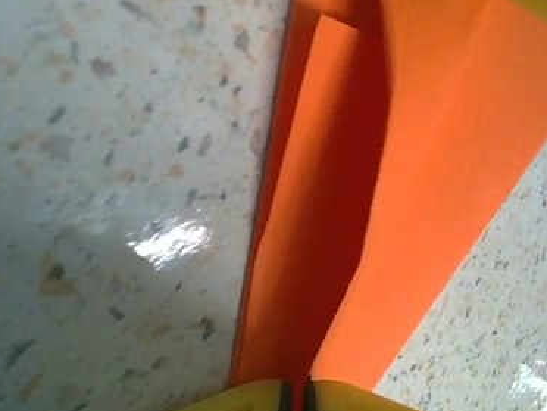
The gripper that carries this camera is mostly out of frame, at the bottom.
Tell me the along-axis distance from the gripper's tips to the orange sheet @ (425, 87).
3.3 cm

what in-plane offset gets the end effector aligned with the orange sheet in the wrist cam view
2.2 cm right / 4.4 cm up

